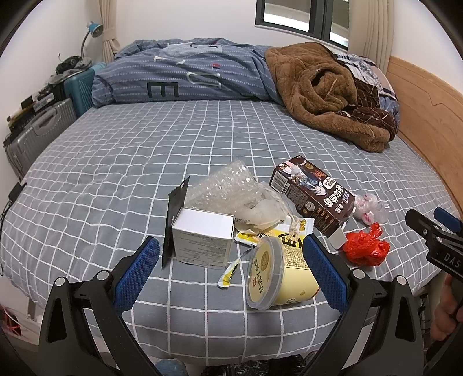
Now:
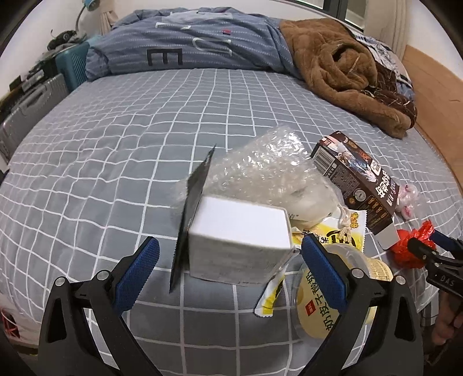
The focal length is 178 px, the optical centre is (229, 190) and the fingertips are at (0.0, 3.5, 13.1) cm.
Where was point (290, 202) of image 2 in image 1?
[243, 211]
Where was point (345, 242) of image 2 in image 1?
[293, 241]
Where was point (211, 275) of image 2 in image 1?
[189, 259]
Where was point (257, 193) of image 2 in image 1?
[219, 206]
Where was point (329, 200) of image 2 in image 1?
[278, 211]
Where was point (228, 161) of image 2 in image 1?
[201, 185]
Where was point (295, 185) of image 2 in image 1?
[247, 200]
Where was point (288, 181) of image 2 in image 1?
[240, 197]
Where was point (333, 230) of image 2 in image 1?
[284, 233]
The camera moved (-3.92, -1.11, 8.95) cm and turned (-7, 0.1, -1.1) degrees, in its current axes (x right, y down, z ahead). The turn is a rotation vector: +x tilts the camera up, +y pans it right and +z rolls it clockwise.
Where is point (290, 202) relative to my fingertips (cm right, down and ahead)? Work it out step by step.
Same point in image 1: (243, 211)
Lens distortion: small
Without the rotation = (243, 211) rotated by (7, -0.1, 1.1) degrees = (242, 189)
Parallax in x = 242 - 290 = -48 px
Pixels from centre = 242 - 229 = 13 px
Depth = (focal length · move right - pixels from centre · move ahead) / parallax = (178 · (-3.92) - 13 · 8.95) / (-48) = (-697.76 - 116.35) / (-48) = -814.11 / (-48) = 17.0 cm
Right of the camera ≈ 6.1 cm
Down from the camera ≈ 1.2 cm
From the fingertips = (right, down, depth) - fingertips = (6.1, 1.2, 17.0) - (0.0, 3.5, 13.1) = (6.1, -2.3, 3.9) cm
Would closing now pinch that exact spot? no
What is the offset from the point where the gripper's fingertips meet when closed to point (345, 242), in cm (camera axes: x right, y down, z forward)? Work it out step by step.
Same point in image 1: (293, 241)
Lens distortion: too large to triangulate
Estimated depth ≈ 16.6 cm
Right of the camera ≈ 13.2 cm
Down from the camera ≈ 6.0 cm
From the fingertips = (right, down, depth) - fingertips = (13.2, 6.0, 16.6) - (0.0, 3.5, 13.1) = (13.2, 2.5, 3.5) cm
Would closing now pinch that exact spot? no
